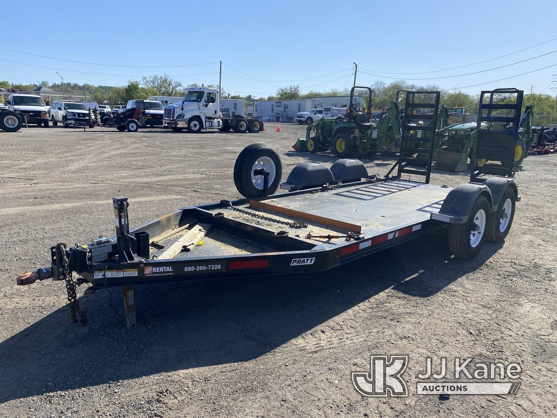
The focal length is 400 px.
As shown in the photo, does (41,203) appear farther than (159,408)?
Yes

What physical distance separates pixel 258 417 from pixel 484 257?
4.26m

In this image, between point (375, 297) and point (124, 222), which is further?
point (375, 297)

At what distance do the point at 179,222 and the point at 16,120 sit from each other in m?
22.2

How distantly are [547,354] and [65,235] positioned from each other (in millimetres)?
5868

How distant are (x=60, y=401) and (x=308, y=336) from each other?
6.23 ft

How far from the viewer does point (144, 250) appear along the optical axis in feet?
10.8

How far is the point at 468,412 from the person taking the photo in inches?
104

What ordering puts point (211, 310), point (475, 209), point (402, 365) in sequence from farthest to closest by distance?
point (475, 209) → point (211, 310) → point (402, 365)

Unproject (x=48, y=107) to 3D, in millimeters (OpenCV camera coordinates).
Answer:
(-16038, -7082, 27625)

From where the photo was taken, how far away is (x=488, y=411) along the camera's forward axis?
8.70 ft

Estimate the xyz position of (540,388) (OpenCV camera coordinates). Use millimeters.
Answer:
(1889, 1298, 2859)

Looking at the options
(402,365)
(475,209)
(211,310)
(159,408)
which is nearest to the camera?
(159,408)

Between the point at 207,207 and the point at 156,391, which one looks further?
the point at 207,207

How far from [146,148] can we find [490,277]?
15187 millimetres

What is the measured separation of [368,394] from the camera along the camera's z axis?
2777 millimetres

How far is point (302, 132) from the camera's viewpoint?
3416 cm

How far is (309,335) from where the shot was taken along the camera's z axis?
3.46m

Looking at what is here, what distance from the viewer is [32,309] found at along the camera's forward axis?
3715 mm

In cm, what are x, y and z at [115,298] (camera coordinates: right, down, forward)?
(-164, 90, 398)

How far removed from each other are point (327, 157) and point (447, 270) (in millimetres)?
11904

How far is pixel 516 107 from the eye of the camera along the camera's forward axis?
7.09 meters

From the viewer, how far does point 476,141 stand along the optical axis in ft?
25.0
